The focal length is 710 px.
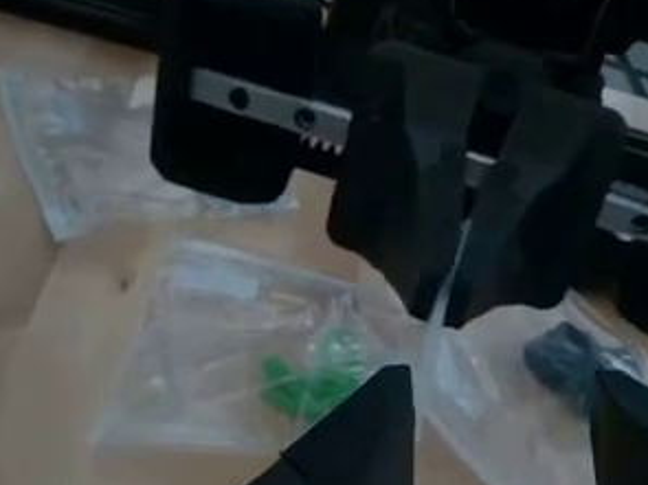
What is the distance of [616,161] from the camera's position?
0.18 meters

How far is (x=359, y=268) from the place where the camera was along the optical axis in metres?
0.46

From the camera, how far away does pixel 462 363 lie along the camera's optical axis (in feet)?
1.37

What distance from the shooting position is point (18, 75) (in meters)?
0.51

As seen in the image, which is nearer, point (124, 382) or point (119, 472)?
point (119, 472)

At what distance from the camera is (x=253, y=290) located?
0.43m

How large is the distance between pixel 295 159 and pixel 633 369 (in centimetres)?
30.1

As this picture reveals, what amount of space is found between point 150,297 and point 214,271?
0.135 feet

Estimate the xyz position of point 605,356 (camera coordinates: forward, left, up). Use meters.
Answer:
(0.426, -0.176, -0.072)

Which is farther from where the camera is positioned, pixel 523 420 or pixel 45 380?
pixel 523 420

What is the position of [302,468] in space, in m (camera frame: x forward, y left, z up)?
(0.072, 0.002, -0.023)

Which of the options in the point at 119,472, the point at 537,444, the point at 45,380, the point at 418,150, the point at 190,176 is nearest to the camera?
the point at 418,150

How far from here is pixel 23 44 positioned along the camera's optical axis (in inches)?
21.36

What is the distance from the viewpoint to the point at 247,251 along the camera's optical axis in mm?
447

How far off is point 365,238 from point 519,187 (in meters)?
0.05

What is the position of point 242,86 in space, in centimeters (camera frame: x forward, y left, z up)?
(21.1, 2.2, 4.4)

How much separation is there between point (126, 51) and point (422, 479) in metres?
0.39

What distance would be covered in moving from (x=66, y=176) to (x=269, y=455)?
8.48 inches

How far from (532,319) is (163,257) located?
23.2cm

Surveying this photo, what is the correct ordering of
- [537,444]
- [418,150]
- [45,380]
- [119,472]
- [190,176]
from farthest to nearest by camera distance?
1. [537,444]
2. [45,380]
3. [119,472]
4. [190,176]
5. [418,150]

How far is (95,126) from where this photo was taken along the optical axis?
0.49 metres

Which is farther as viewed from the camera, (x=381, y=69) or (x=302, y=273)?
(x=302, y=273)

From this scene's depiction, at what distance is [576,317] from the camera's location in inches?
17.92
